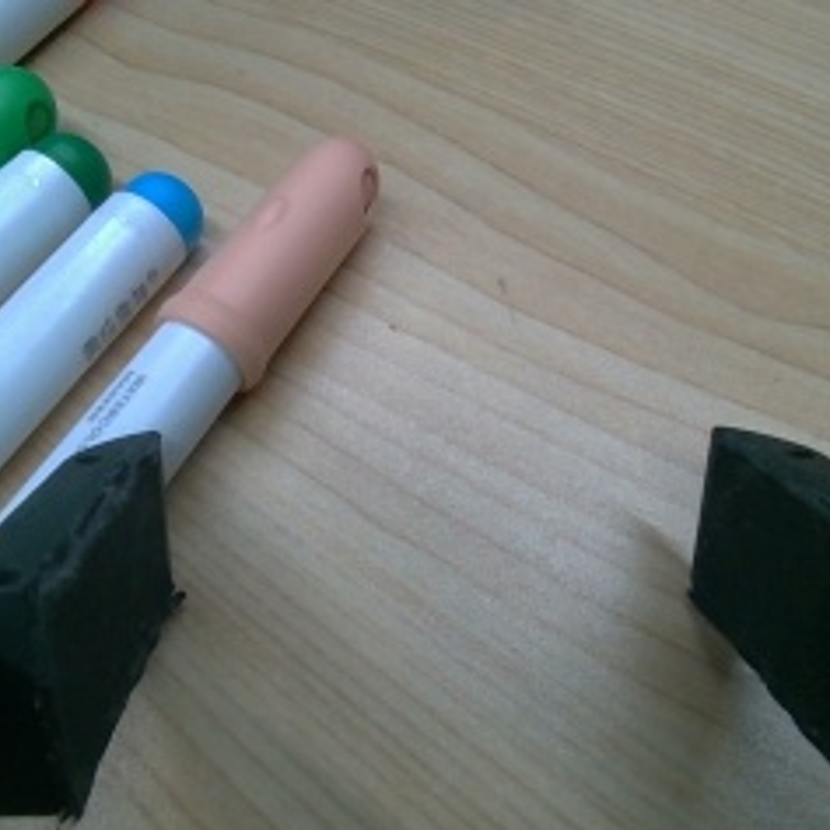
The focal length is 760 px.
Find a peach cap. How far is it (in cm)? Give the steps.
Pixel: (257, 285)
Endpoints: (247, 219), (324, 285)
Apparent size = √((324 − 247)² + (285 − 219)²) = 101 px
True size ≈ 1.6 cm
Depth = focal length × true size ÷ apparent size = 760 × 1.6 ÷ 101 = 12.0 cm
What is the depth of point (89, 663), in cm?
6.6
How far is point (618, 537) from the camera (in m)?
0.109
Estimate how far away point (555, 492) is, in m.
0.112
